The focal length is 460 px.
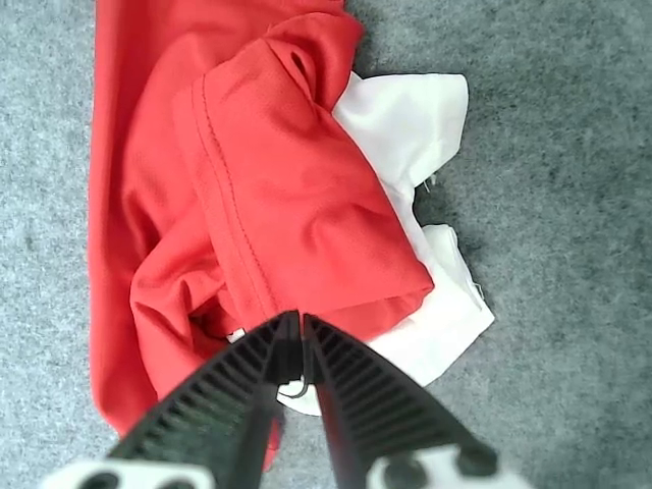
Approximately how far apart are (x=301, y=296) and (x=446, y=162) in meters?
0.107

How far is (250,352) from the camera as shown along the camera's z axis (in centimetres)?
11.2

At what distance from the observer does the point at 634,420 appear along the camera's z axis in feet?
0.796

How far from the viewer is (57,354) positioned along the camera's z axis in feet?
0.956

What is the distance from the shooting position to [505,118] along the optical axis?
232mm

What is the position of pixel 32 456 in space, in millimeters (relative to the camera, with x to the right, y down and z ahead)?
(-194, 140, 304)

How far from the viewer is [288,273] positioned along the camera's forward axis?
0.196 metres

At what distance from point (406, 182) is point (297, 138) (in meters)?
0.062

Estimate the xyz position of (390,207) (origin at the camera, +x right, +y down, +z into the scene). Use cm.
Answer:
(2.9, -1.7, 20.2)

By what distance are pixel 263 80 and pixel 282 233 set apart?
0.196ft

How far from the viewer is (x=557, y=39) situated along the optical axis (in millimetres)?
224

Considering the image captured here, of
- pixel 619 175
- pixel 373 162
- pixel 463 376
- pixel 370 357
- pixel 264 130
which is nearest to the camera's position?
pixel 370 357

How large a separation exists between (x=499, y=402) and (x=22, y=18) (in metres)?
0.347

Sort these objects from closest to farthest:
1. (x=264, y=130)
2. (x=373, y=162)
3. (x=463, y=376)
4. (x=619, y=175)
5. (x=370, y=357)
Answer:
(x=370, y=357) < (x=264, y=130) < (x=373, y=162) < (x=619, y=175) < (x=463, y=376)

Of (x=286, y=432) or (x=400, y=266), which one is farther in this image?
(x=286, y=432)

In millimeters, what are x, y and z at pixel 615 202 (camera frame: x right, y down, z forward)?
(145, -22, 230)

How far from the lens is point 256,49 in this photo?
0.581 ft

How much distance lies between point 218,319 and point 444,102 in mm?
154

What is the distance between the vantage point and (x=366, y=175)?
19.1cm

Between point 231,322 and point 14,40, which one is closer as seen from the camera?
point 231,322

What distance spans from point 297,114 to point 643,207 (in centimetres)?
17.8

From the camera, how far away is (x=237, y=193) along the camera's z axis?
18.9 centimetres

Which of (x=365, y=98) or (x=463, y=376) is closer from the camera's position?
(x=365, y=98)
